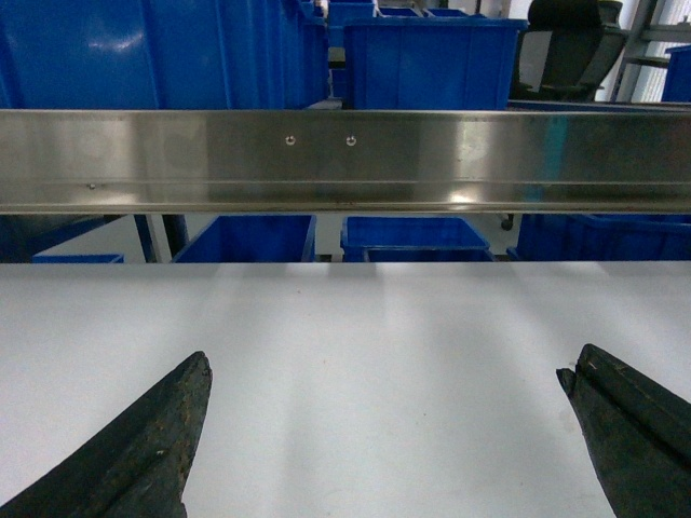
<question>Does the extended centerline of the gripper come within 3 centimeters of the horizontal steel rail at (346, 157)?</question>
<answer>nope</answer>
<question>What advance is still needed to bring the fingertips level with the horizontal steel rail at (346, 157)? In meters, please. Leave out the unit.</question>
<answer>0.342</answer>
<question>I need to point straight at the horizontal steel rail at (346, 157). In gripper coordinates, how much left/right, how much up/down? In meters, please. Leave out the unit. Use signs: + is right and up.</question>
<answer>-0.017, -0.050</answer>
